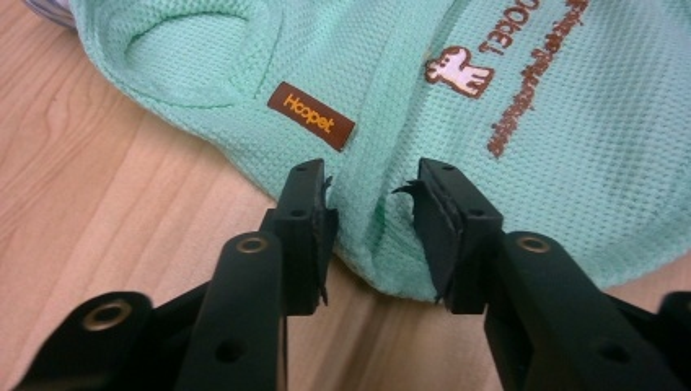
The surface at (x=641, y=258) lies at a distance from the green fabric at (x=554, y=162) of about 1.3 in.
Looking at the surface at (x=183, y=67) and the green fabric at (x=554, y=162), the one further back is the surface at (x=183, y=67).
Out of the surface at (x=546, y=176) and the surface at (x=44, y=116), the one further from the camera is the surface at (x=44, y=116).
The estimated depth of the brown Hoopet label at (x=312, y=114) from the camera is 4.5 in.
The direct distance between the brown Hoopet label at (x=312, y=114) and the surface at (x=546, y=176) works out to 2.9 in.
